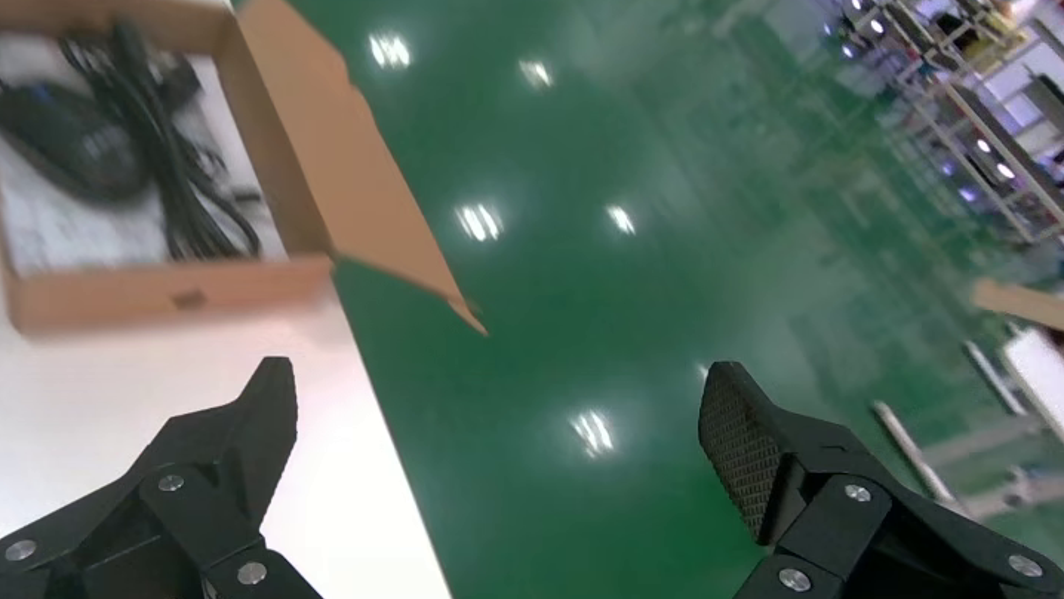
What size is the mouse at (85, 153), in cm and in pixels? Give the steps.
Physical size ≈ 9.8 cm
Opposite edges: (11, 86), (134, 196)
Size in the image = √((134 - 11)² + (196 - 86)²) = 165 px
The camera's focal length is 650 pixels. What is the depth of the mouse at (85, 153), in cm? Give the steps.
Distance = focal length · physical size / size in the image = 650 · 9.8 / 165 = 38.6 cm
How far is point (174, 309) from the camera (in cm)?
39.3
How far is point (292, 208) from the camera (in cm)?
44.8
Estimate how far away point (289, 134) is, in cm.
44.5
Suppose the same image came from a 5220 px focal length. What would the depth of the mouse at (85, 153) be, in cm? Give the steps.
Distance = focal length · physical size / size in the image = 5220 · 9.8 / 165 = 310.0 cm
